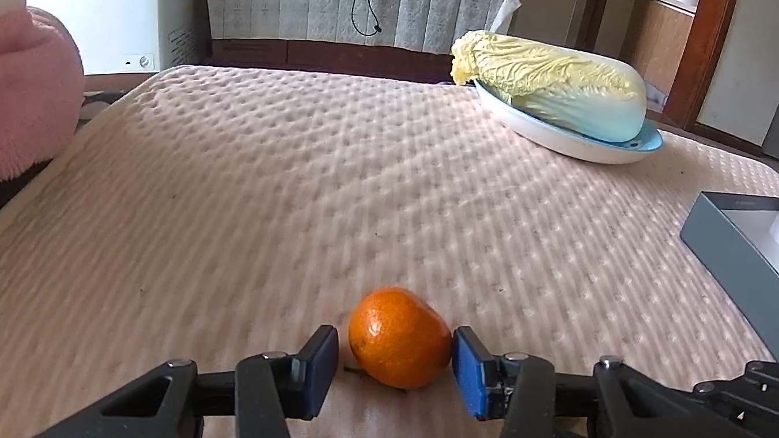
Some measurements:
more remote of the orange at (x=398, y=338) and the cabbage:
cabbage
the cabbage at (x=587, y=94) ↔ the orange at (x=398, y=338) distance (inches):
13
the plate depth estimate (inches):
13
